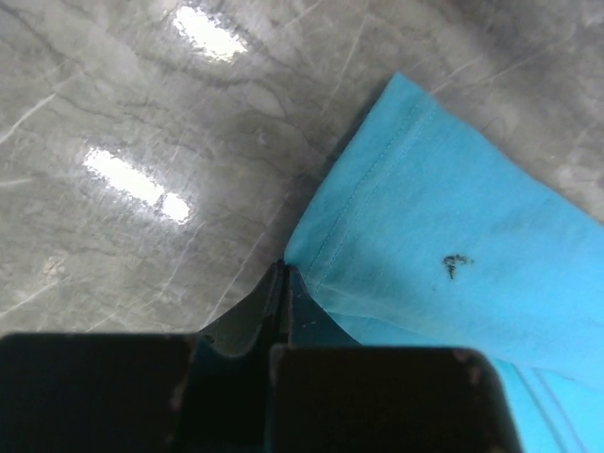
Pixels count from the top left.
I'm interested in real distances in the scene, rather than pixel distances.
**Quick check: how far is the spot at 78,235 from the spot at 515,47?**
About 17.8 centimetres apart.

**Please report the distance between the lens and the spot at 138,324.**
15.5 centimetres.

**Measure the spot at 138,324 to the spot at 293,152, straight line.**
They're about 9.7 centimetres apart.

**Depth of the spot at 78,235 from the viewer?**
The spot at 78,235 sits about 13.9 centimetres away.

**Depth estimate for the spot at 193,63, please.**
Around 12.4 centimetres.

